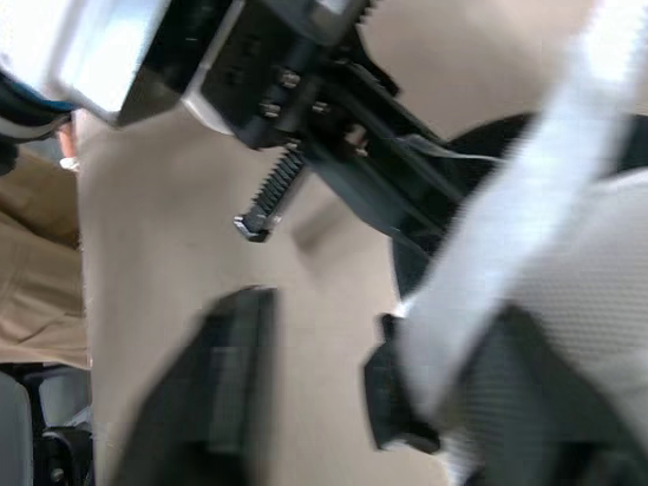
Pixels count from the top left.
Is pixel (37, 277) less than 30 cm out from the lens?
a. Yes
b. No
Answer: b
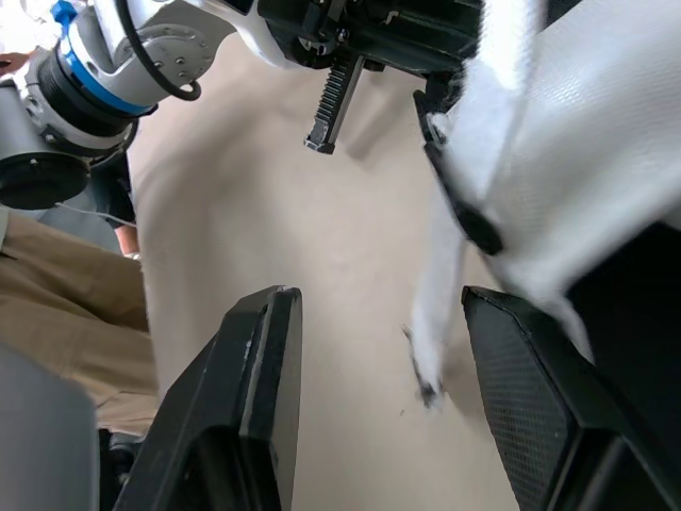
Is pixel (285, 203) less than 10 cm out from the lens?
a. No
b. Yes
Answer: a
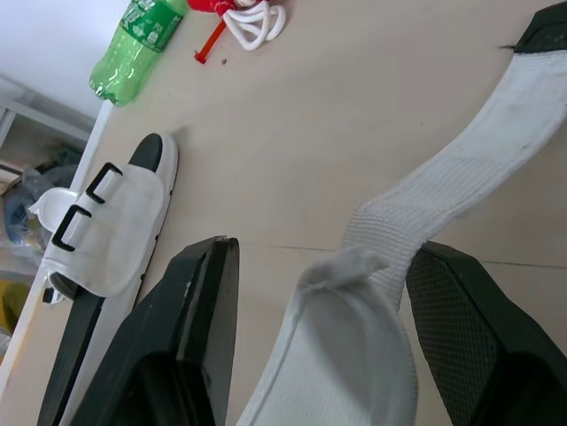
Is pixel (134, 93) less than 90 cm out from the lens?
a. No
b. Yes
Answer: b
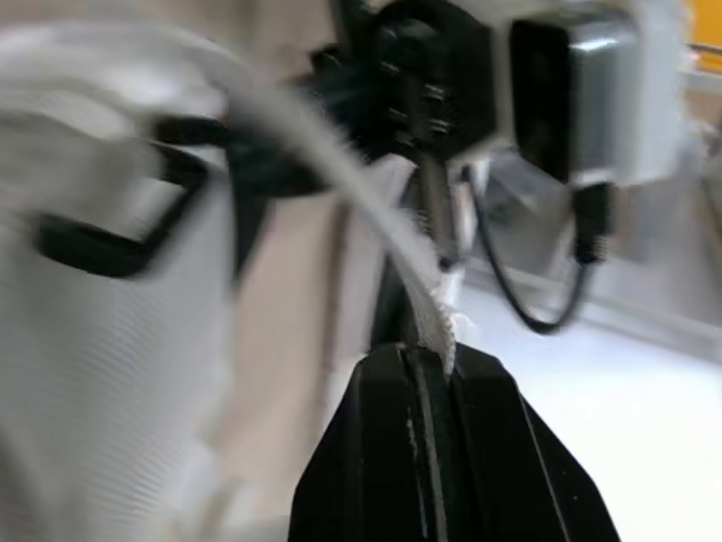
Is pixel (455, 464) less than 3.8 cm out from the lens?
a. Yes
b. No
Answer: b
